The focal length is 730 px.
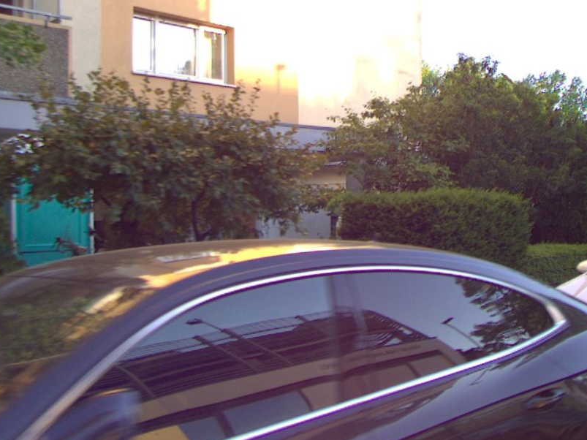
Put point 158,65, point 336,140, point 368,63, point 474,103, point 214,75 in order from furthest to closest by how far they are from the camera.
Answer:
point 368,63 > point 214,75 > point 158,65 > point 474,103 > point 336,140

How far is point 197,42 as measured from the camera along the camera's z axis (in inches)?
610

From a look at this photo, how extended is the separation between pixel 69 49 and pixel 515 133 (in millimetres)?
8131

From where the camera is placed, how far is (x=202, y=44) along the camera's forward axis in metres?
15.6

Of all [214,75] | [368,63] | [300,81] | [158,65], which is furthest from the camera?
[368,63]

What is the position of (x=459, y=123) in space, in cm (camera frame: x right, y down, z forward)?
(300, -167, 1300)

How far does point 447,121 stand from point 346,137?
1.84m

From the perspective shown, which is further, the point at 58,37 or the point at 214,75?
the point at 214,75

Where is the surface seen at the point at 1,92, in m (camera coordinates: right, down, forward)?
(-4.04, -1.71, 10.08)

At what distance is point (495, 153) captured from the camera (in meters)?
12.6

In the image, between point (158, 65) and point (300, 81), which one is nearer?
point (158, 65)

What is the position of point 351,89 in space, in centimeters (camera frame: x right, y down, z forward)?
(154, -335, 1921)

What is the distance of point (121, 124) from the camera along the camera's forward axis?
6.49 metres

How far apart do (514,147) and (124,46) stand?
777 cm

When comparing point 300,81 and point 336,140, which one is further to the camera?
point 300,81

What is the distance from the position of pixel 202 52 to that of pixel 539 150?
7.26 meters

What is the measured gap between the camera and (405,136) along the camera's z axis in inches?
493

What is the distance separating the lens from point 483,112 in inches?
498

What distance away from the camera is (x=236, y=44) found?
621 inches

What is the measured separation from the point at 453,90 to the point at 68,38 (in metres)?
6.92

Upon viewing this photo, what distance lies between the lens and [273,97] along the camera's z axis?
1641cm

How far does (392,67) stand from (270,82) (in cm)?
525

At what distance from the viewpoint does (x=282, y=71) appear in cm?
1660
